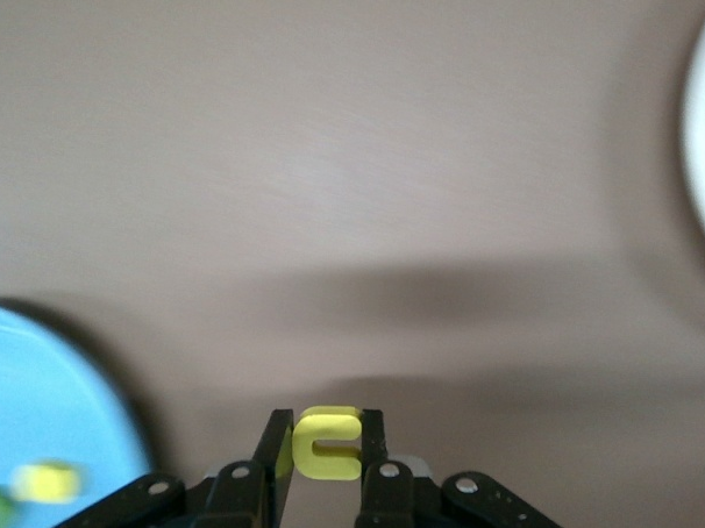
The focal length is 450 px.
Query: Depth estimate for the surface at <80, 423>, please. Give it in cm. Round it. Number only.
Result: 22
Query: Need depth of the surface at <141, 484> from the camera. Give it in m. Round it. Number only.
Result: 0.11
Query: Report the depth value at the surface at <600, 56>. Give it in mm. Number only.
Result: 201
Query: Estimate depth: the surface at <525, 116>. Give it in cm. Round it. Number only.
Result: 21
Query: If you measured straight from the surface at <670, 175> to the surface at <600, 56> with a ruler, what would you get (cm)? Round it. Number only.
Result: 6
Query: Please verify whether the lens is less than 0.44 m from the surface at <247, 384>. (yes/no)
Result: Yes.
